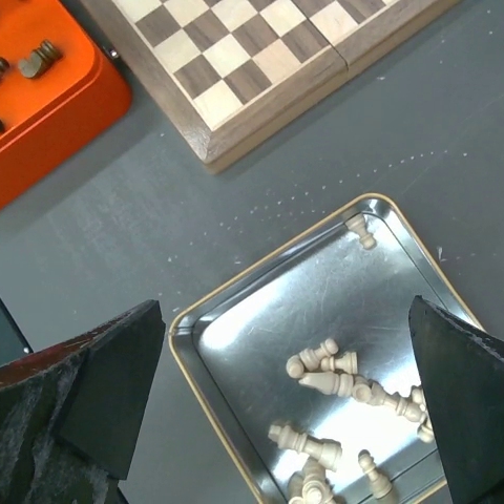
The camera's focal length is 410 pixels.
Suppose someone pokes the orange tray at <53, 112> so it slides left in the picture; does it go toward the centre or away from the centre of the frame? away from the centre
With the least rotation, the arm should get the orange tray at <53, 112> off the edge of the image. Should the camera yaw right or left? right
